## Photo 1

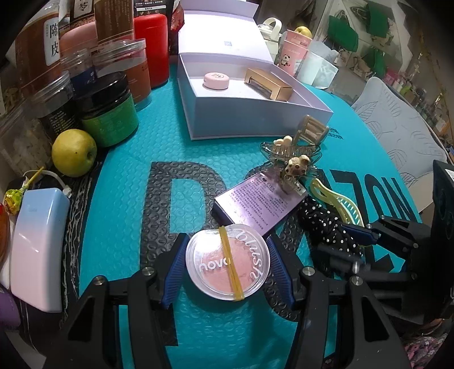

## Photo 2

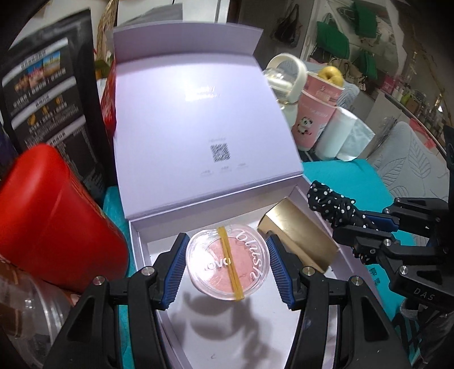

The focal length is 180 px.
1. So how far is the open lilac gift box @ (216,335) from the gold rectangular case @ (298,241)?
Roughly 137 mm
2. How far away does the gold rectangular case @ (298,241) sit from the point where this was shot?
Roughly 176 mm
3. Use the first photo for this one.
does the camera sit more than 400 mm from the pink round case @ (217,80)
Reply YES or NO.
NO
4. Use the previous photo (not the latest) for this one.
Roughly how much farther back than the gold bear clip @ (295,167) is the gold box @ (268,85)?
Roughly 146 mm
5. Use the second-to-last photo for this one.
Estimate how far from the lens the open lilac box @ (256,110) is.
Roughly 191 mm
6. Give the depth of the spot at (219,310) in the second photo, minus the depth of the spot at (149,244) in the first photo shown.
27 mm
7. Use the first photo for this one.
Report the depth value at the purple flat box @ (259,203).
Roughly 151 mm
